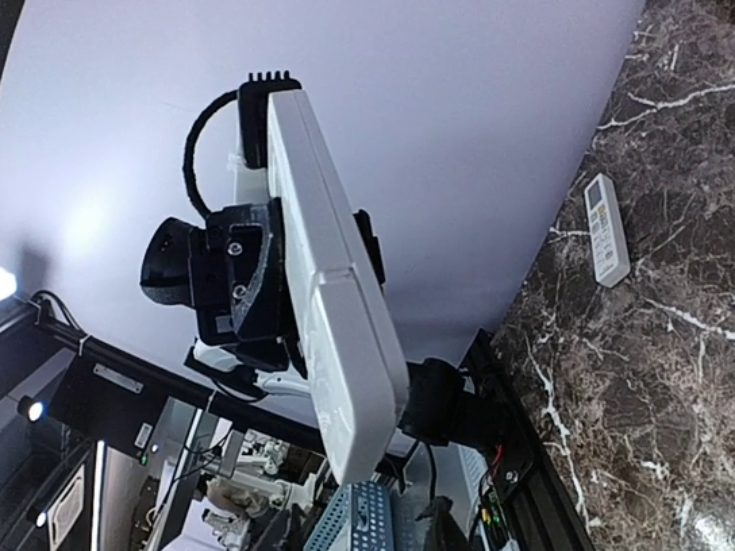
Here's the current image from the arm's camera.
* **the surface at (618, 158) depth (from camera) (m):** 0.49
* **direct distance the surface at (242, 378)–the surface at (104, 227) (m):** 0.35
* **range the surface at (318, 196) to the surface at (122, 282) (m):** 0.68
* **viewer distance to the surface at (550, 251) (m):** 0.59
* **the surface at (104, 227) depth (from camera) (m):** 0.66
